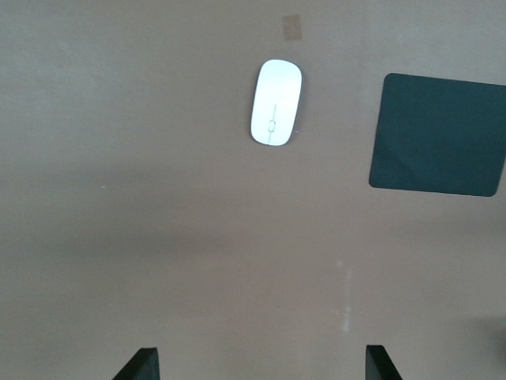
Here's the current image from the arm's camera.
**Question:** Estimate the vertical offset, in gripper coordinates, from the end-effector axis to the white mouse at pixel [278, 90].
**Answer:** Up: 21.1cm.

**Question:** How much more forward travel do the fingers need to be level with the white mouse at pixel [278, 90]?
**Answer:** Around 33.2cm.

